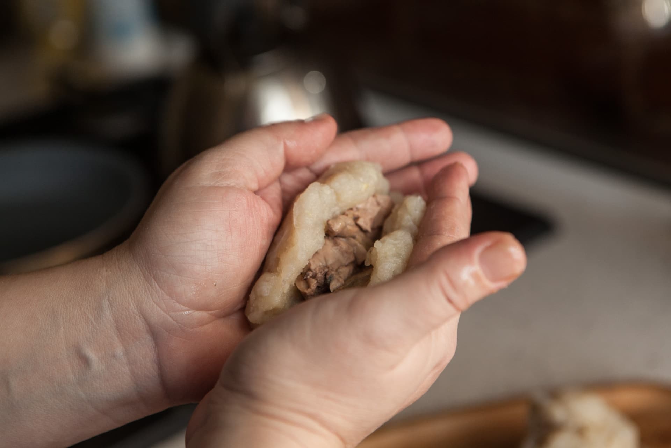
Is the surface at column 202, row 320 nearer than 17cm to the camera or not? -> no
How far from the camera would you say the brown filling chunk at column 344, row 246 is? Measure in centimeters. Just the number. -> 35.4
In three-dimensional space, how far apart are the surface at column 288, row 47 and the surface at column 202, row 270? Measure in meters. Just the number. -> 0.191
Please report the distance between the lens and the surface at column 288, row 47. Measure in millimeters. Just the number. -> 489
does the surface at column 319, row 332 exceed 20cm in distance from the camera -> yes
